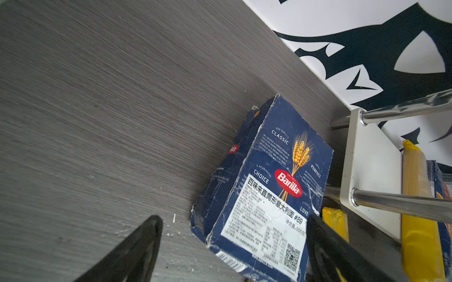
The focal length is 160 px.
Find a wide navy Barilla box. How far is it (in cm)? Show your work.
Pixel: (258, 201)
Edges: (233, 268), (315, 131)
Apparent size = sqrt((315 - 233)**2 + (268 - 131)**2) = 160 px
Real size ~ 20.1 cm
Depth = focal length * real size / apparent size = 160 * 20.1 / 160 = 20.1 cm
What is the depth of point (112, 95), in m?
0.188
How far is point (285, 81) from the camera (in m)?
0.337
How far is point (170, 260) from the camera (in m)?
0.193
